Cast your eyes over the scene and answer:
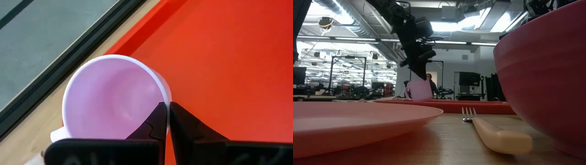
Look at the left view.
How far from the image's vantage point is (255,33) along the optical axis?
0.231 metres

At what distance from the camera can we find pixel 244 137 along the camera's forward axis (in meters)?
0.201

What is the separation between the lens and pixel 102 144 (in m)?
0.035

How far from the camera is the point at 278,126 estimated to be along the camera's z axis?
203 mm

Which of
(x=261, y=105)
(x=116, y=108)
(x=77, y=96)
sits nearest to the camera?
(x=77, y=96)

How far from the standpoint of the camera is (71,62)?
219 millimetres

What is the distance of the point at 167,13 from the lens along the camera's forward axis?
0.235 meters

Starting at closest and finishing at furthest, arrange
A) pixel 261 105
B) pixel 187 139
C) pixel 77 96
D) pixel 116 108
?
1. pixel 187 139
2. pixel 77 96
3. pixel 116 108
4. pixel 261 105

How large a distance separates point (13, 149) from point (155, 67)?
0.231m

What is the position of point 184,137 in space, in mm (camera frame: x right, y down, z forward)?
(16, 23, 64)

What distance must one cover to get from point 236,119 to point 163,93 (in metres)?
0.162

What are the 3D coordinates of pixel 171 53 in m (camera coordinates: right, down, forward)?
(0.037, -0.047, 0.228)

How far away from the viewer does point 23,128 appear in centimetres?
20.9

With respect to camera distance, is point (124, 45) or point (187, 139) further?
point (124, 45)

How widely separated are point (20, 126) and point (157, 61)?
0.219m

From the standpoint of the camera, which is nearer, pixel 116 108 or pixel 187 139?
pixel 187 139

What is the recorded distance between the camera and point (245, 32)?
0.232 m

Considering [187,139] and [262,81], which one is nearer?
[187,139]

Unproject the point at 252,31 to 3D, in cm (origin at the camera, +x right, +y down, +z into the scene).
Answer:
(16.5, -8.3, 23.2)

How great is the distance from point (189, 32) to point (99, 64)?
0.174 metres

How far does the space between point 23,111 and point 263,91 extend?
34.7 centimetres

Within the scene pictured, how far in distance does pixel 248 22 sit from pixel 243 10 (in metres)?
0.022

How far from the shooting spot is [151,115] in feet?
0.267
